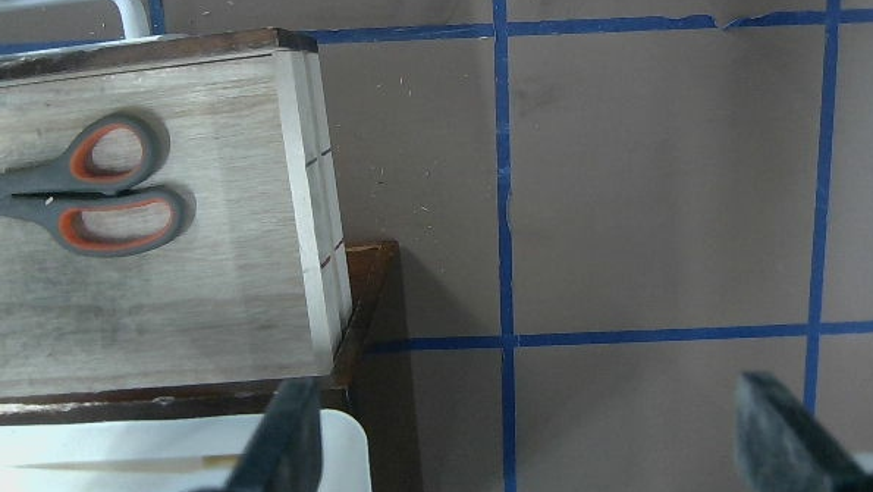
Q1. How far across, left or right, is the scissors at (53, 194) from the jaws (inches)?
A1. The left-right offset of the scissors at (53, 194) with respect to the end effector is 9.7 inches left.

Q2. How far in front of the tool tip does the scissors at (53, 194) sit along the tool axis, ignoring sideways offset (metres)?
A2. The axial distance from the jaws to the scissors at (53, 194) is 0.216 metres.

